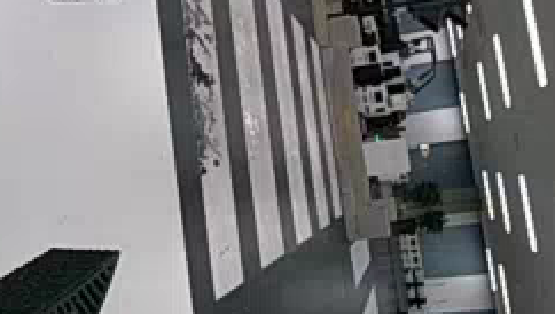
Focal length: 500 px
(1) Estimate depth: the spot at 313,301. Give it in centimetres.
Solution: 429.4 centimetres
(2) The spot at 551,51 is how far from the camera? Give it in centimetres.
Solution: 538.8 centimetres
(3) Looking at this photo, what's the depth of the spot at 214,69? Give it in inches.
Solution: 111.6 inches
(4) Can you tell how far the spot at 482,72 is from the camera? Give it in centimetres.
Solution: 970.6 centimetres
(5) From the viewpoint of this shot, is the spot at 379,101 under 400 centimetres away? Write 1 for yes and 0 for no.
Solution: 0
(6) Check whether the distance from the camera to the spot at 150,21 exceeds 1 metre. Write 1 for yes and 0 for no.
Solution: 0
